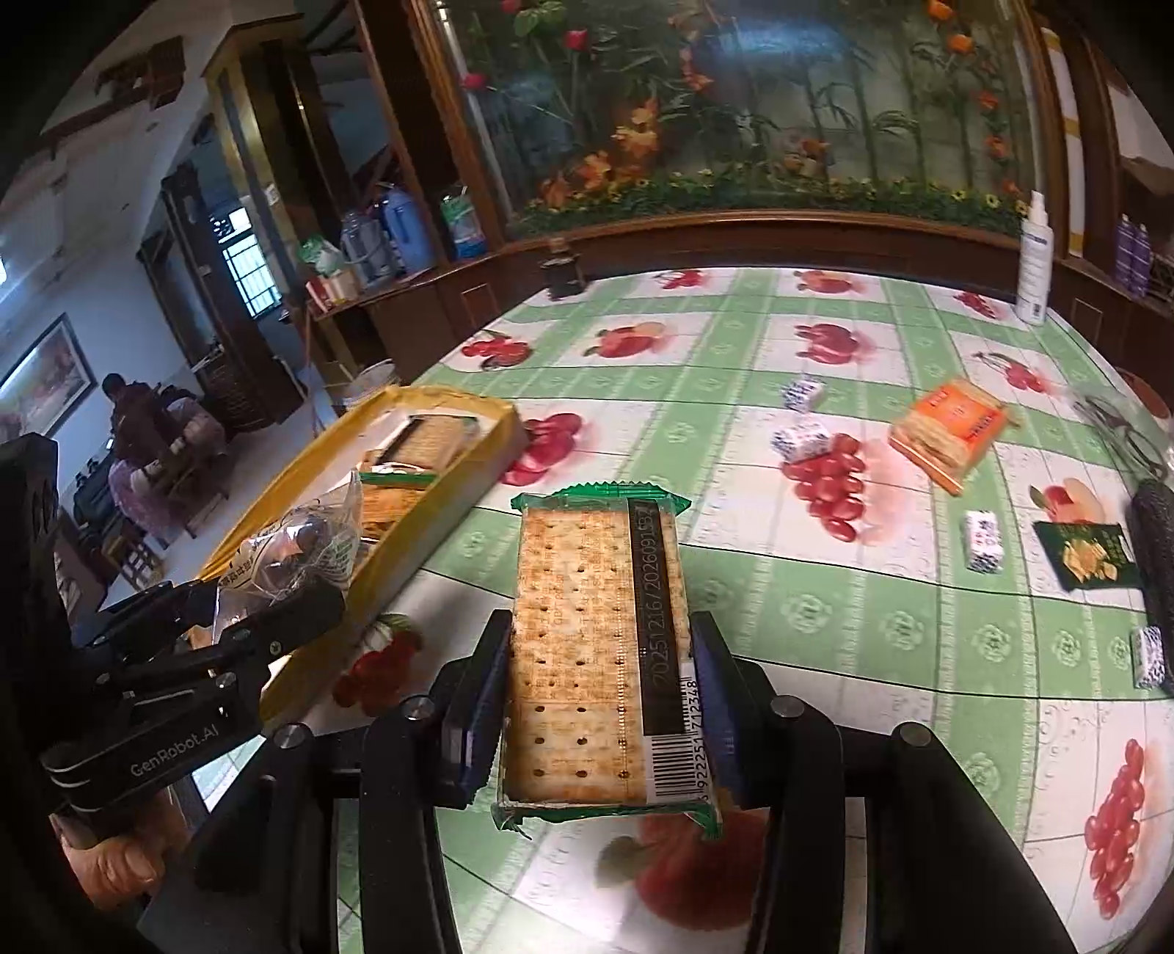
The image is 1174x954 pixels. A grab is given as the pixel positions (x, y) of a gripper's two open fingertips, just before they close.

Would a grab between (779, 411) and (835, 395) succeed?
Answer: Yes

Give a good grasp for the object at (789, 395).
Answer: [[779, 409], [832, 395]]

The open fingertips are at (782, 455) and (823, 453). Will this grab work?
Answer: No

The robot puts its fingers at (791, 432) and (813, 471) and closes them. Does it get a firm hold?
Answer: Yes

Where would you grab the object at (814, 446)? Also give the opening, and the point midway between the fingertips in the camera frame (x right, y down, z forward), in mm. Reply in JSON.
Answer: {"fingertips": [[787, 421], [821, 485]], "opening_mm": 67, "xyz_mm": [128, -34, 263]}

